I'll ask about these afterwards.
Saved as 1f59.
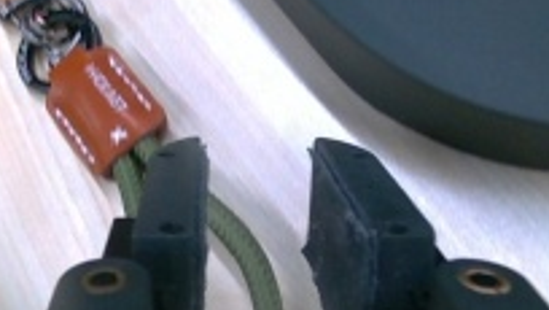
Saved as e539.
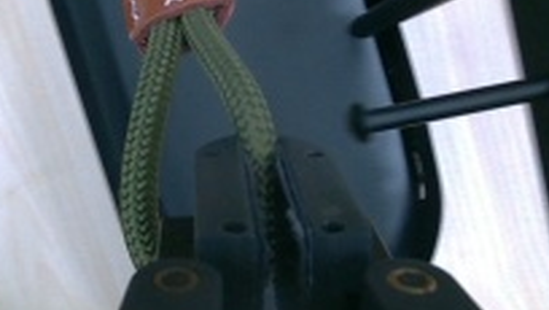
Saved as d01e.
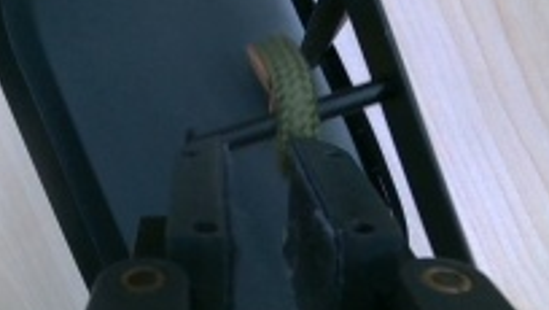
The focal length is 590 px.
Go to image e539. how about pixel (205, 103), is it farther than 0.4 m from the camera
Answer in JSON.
{"answer": false}
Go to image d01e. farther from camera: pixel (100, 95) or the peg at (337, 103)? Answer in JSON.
{"answer": "pixel (100, 95)"}
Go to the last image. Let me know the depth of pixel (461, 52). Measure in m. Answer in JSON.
{"answer_m": 0.305}
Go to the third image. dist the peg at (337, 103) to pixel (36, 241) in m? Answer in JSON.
{"answer_m": 0.245}
